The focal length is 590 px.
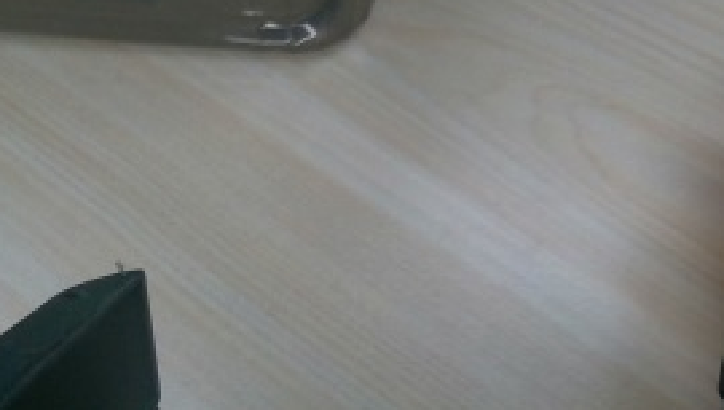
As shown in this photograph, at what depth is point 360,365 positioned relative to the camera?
151mm

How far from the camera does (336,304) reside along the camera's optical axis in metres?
0.16

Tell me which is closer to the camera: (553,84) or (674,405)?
(674,405)

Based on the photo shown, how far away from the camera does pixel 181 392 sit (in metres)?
0.15

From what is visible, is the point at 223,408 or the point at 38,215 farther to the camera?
the point at 38,215

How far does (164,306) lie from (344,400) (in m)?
0.06

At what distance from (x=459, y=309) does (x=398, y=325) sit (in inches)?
0.70

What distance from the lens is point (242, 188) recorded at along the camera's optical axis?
0.580 ft

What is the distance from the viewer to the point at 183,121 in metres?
0.19

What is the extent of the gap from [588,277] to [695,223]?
4.0 cm

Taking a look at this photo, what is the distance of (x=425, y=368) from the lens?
151 mm

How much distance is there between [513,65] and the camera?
0.659 feet

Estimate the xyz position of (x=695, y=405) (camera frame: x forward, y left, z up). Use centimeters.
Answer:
(14.6, -8.8, -5.3)

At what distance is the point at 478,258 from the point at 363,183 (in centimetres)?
4.1

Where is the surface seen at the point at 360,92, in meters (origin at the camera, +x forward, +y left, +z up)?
(0.195, 0.000, 0.037)

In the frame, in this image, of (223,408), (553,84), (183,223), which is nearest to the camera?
(223,408)

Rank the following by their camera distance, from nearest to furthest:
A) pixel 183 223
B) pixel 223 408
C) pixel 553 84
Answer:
pixel 223 408
pixel 183 223
pixel 553 84

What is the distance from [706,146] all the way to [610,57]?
0.04 m

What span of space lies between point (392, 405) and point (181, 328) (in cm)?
6.0

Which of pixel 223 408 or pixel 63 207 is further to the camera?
pixel 63 207

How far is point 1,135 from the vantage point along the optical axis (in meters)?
0.18

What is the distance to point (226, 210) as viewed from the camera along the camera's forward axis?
173 mm

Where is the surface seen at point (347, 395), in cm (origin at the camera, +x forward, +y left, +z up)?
(14.8, 0.4, -4.9)
